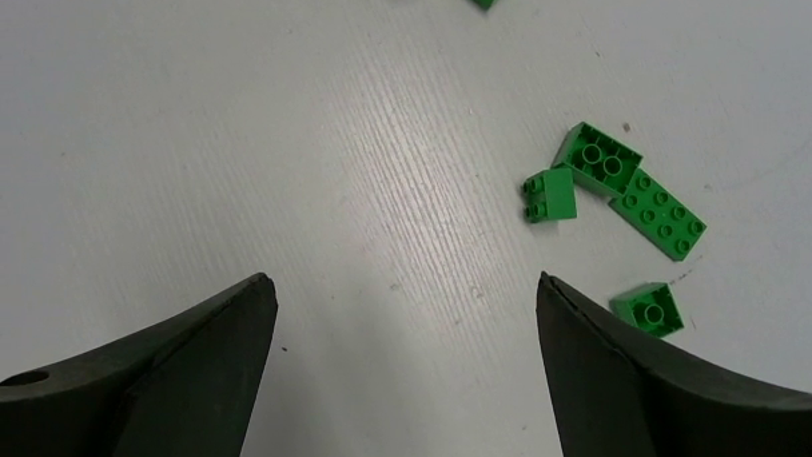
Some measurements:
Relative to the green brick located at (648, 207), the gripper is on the left.
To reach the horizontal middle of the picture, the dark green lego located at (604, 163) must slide left.
